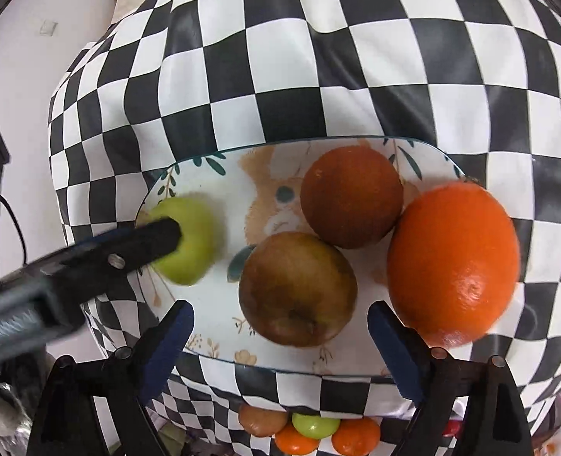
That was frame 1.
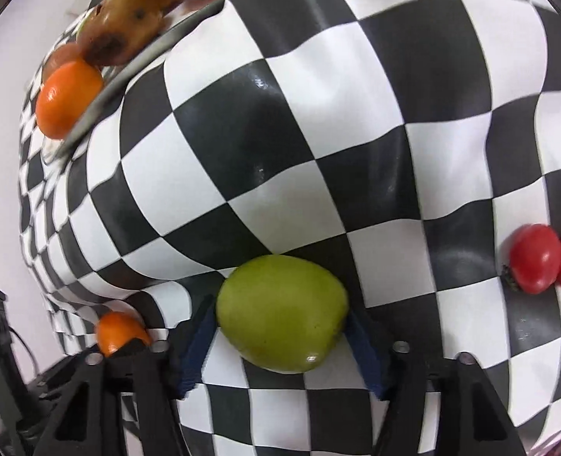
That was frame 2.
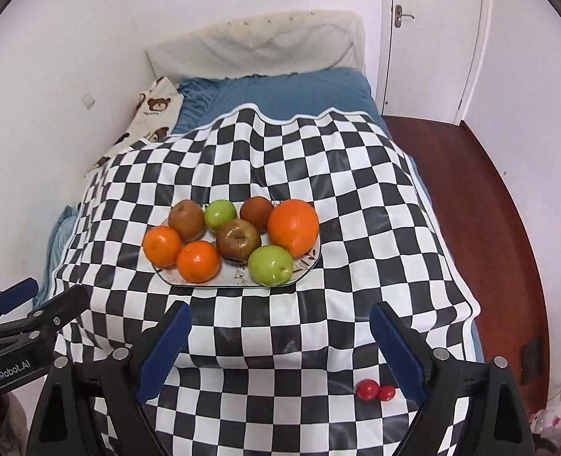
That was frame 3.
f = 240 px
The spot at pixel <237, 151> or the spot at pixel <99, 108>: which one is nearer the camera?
spot at pixel <237, 151>
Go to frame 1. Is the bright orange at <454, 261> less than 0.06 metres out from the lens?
no
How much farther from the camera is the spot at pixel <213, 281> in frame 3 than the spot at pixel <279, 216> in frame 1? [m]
0.172
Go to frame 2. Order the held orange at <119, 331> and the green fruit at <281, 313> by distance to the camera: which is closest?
green fruit
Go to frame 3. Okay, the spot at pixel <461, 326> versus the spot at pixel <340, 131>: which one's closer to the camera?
spot at pixel <461, 326>
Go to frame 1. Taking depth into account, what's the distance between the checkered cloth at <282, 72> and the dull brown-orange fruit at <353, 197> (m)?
0.083
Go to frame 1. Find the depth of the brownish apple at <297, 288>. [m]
0.110
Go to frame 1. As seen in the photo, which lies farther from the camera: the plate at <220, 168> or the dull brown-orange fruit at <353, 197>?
plate
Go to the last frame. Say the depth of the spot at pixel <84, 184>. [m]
0.890
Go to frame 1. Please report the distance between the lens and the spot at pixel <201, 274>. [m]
0.145
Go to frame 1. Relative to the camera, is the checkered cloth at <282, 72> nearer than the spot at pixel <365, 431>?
yes
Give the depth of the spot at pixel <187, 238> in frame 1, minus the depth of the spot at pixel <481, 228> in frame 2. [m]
0.056
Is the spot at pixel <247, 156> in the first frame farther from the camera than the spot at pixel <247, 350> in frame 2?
yes
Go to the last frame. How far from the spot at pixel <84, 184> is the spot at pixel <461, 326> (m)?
1.466
